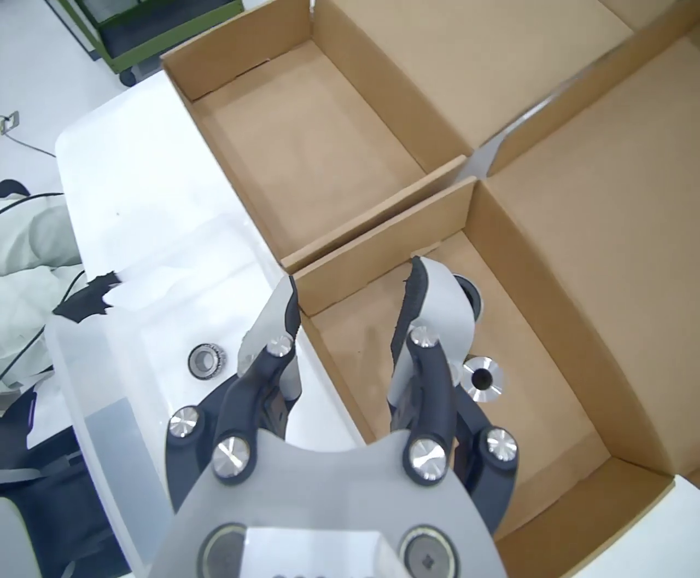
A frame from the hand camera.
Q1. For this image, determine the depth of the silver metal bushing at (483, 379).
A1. 216 millimetres.

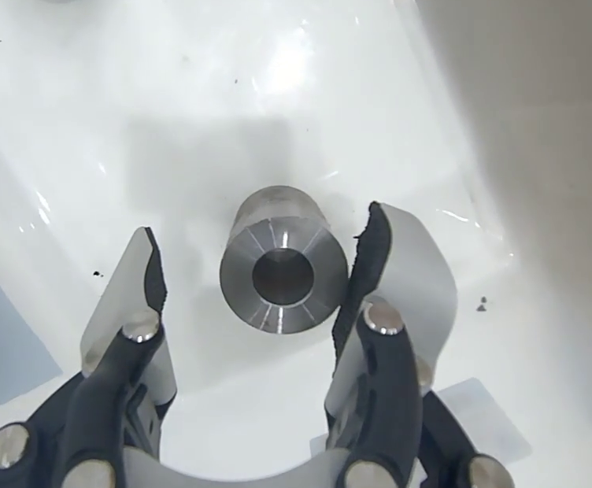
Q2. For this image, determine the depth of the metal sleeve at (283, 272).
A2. 106 millimetres.

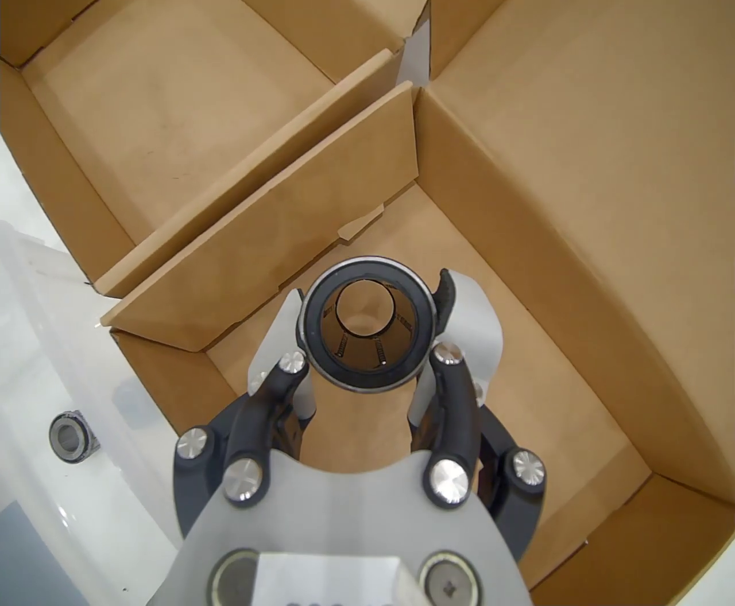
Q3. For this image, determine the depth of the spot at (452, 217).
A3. 185 millimetres.

